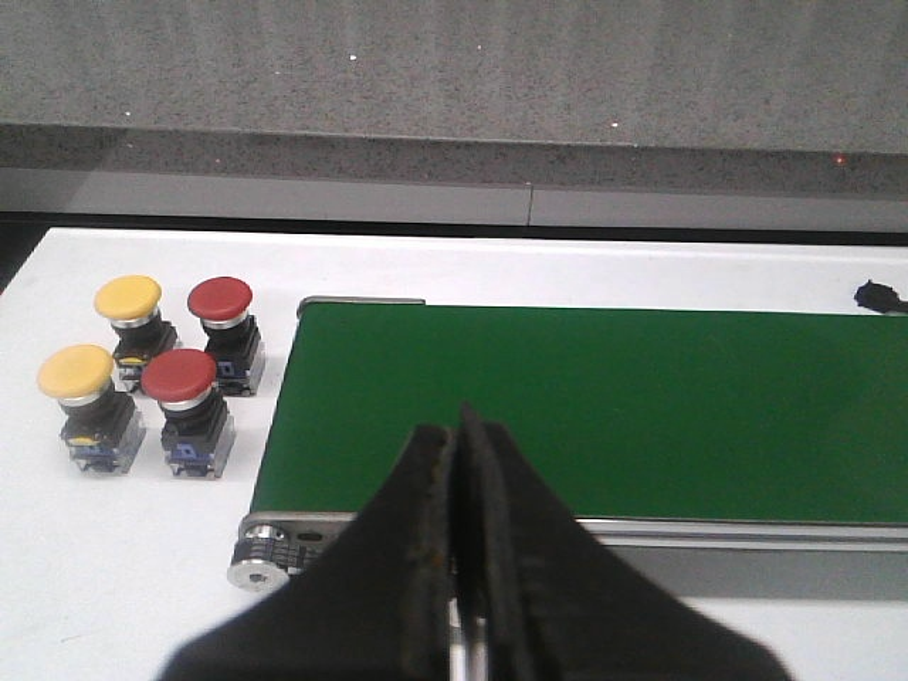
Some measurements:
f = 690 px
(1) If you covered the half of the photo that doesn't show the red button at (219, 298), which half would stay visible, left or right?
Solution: Left
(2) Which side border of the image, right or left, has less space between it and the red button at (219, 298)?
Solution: Left
